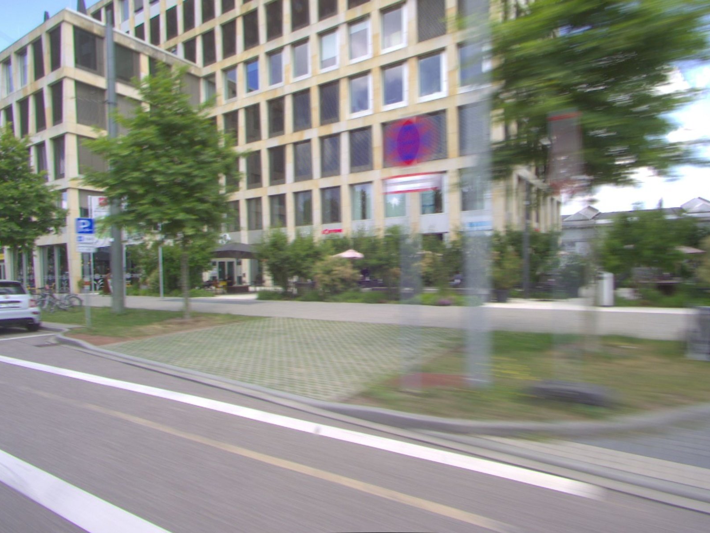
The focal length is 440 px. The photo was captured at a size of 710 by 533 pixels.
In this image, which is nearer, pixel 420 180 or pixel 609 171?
pixel 420 180

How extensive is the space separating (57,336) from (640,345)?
1405 cm

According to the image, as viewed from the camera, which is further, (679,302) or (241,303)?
(241,303)

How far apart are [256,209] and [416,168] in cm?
3433

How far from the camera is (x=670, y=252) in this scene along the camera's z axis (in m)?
14.2

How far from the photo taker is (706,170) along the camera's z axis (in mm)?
6507

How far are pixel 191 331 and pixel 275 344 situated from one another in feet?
11.4

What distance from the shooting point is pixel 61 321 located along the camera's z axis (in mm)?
15166

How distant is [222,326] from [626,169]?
1046 centimetres

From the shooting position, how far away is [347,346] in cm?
895

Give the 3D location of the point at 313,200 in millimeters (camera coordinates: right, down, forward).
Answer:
(-3200, -4910, 33922)

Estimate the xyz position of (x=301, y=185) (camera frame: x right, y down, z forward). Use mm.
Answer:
(-4085, -6014, 34129)

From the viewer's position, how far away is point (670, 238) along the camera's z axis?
1398 cm

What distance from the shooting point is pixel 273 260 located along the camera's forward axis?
2027 cm

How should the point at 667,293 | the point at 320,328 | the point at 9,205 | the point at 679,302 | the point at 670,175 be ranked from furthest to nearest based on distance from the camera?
the point at 9,205 → the point at 667,293 → the point at 679,302 → the point at 320,328 → the point at 670,175

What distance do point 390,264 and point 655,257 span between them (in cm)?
938

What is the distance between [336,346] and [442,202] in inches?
1039

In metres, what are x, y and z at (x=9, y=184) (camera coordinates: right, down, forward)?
(-15.37, -3.48, 20.49)

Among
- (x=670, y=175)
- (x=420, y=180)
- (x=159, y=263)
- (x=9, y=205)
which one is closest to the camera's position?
(x=420, y=180)

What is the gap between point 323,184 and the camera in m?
32.9

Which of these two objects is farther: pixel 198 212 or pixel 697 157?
pixel 198 212

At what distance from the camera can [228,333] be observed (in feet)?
36.5

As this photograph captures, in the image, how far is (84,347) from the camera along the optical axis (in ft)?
32.9
